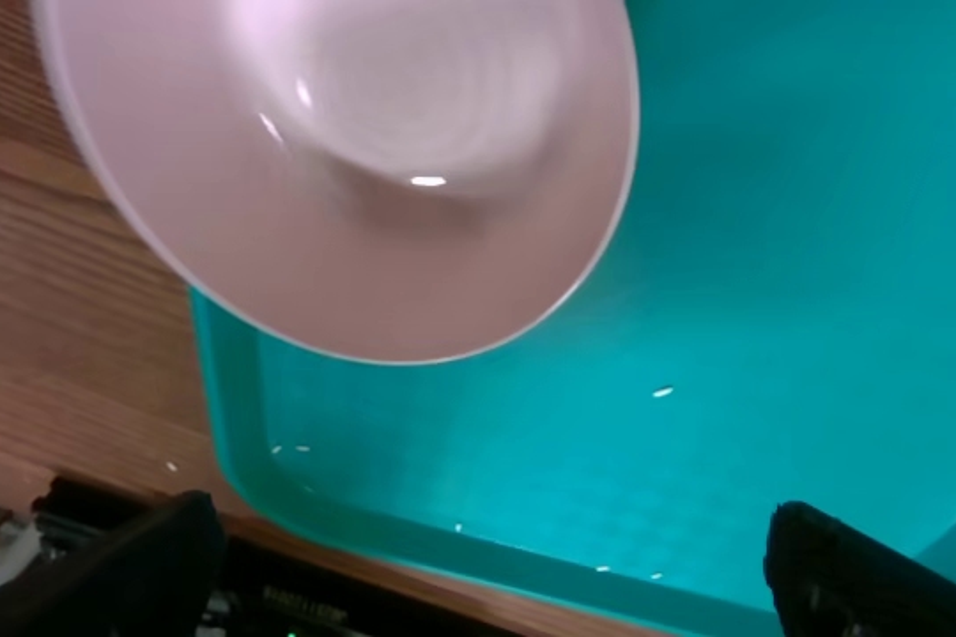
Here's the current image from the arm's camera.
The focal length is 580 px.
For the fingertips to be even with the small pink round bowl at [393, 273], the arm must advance eight centimetres.
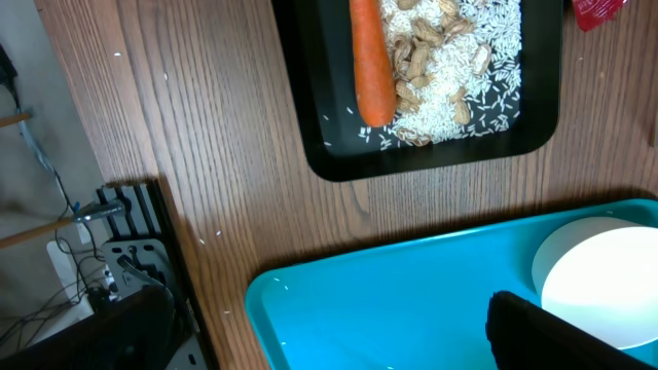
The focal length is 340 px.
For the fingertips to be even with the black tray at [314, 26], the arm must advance twenty-two centimetres.
